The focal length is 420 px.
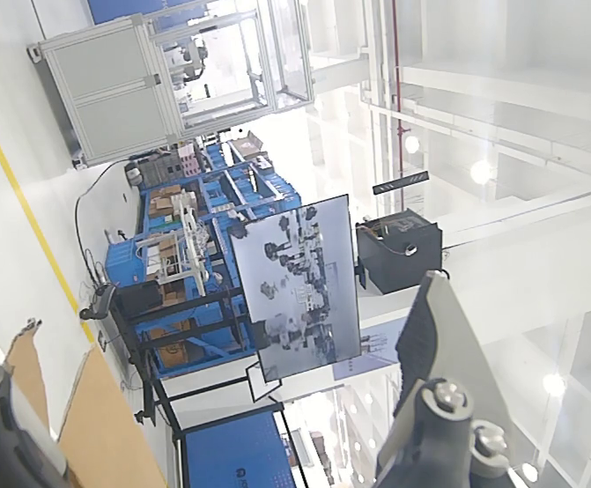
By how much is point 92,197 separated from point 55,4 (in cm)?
195.5

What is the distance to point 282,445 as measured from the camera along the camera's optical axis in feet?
12.300

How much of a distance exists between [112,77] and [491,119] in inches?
186.63

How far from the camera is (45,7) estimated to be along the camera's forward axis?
10.615ft

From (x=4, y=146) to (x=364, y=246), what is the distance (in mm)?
2982

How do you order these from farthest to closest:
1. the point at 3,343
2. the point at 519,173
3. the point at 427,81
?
the point at 427,81 > the point at 519,173 > the point at 3,343

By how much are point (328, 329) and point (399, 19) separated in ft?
18.547

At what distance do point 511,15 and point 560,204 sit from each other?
222.8cm

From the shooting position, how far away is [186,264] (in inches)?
128.53

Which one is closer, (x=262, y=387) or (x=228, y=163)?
(x=262, y=387)

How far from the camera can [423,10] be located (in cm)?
620.7

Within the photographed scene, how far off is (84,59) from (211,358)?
244.0 centimetres

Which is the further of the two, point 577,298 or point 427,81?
point 427,81

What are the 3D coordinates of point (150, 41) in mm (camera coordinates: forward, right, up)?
(2871, -1015, 1436)

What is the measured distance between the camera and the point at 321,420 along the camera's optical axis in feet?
19.479

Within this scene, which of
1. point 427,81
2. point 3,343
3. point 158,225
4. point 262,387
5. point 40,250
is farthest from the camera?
point 427,81

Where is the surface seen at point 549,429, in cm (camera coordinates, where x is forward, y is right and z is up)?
(515.1, 288.2, -211.4)

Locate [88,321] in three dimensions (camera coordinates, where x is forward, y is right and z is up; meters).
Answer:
(2.472, -1.297, -0.493)

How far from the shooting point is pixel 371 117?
7.303 metres

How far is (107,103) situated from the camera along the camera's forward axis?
9.580ft

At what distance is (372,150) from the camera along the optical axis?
7.292 metres

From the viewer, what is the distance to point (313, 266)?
2967mm

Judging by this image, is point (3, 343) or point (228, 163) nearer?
point (3, 343)
